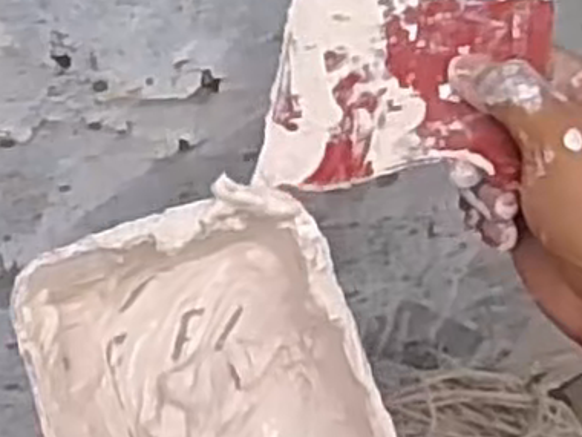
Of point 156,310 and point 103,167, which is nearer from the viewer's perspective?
point 156,310

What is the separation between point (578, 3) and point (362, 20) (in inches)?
9.60

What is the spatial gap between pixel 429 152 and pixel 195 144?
0.775ft

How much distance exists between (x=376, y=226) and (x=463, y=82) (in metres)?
0.362

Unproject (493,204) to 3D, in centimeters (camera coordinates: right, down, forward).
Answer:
(7.8, -0.6, 42.6)

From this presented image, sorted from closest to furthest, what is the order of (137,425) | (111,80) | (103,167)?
(137,425) < (111,80) < (103,167)

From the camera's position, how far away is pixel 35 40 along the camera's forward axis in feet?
1.710

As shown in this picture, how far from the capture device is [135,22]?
534 millimetres

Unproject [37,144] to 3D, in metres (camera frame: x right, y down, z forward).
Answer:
(-0.141, -0.041, 0.590)

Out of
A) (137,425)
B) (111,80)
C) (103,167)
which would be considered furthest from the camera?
(103,167)

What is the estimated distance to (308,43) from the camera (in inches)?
17.54

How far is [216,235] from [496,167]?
0.112 meters

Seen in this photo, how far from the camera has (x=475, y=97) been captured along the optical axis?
1.408ft

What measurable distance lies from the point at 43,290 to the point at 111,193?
0.863ft

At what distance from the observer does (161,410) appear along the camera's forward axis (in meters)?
0.399

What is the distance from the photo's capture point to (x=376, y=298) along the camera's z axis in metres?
0.899

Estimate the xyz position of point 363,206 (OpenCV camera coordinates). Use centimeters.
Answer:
(5.1, -0.9, 77.0)

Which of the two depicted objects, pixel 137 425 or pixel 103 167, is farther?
pixel 103 167

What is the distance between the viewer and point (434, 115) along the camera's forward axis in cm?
43.0

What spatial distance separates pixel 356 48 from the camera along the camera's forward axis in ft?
1.461

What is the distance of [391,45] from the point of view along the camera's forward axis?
0.448m

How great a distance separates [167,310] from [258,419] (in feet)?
0.175
